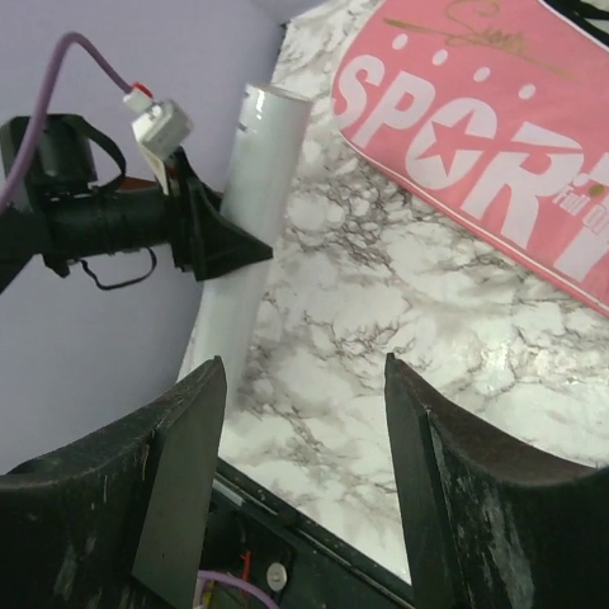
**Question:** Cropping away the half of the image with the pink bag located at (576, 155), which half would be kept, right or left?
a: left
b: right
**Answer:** a: left

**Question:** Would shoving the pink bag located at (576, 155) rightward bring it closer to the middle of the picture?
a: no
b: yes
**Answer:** a: no

